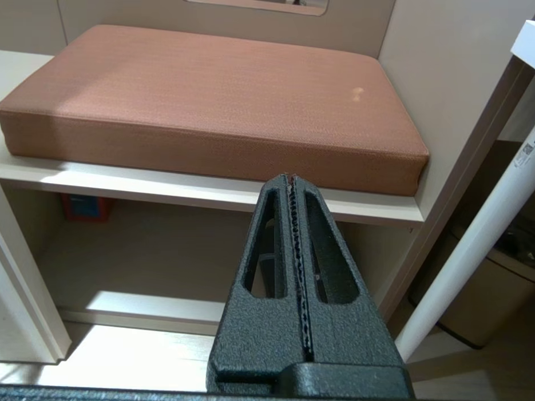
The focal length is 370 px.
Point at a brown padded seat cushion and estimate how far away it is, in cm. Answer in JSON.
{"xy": [150, 99], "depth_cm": 60.0}
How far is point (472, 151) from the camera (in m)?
0.494
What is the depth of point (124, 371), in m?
0.778
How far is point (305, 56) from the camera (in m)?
0.823
